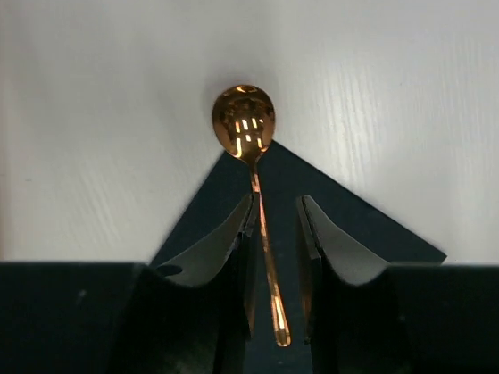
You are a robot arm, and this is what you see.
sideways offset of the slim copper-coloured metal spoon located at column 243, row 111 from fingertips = Left 0.020 m
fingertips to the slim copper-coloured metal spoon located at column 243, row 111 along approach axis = 0.073 m
